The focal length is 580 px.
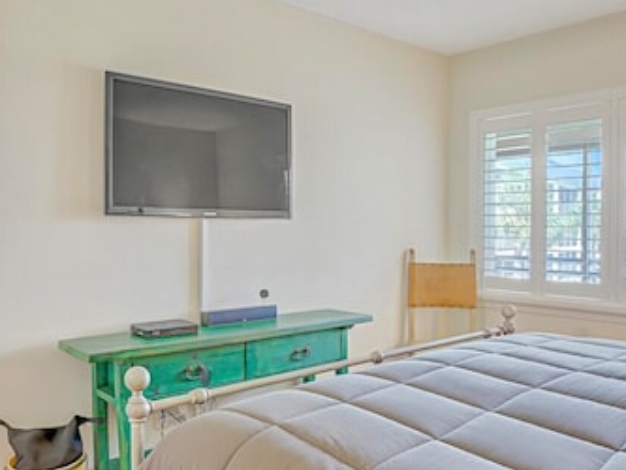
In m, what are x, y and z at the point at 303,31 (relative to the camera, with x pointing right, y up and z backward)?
(-0.06, 1.18, -3.34)

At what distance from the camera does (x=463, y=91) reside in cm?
417

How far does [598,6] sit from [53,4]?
2.84m

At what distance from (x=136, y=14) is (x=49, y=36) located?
17.1 inches

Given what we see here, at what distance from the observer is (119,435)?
92.6 inches

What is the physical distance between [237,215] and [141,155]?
59 centimetres

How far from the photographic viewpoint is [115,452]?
2.61 metres

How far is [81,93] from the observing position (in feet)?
8.29

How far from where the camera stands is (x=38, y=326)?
241 centimetres

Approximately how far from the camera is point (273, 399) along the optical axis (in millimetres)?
1414

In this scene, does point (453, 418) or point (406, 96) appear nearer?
point (453, 418)

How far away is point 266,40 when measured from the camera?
3.17 meters

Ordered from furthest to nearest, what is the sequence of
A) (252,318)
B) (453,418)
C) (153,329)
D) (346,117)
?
(346,117)
(252,318)
(153,329)
(453,418)

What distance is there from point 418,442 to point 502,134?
125 inches

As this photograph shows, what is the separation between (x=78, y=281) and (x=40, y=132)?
66 centimetres

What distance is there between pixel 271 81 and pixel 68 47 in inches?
43.4

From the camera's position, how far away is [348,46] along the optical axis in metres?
3.58

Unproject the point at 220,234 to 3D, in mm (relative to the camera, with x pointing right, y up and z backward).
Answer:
(-481, 5, -2992)

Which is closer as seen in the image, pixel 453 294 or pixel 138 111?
pixel 138 111

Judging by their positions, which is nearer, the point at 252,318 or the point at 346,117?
the point at 252,318

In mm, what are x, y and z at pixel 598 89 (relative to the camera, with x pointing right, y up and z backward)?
(1678, 858, -3474)

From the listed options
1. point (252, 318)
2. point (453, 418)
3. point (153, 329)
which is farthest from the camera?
point (252, 318)

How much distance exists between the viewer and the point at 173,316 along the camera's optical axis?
283cm
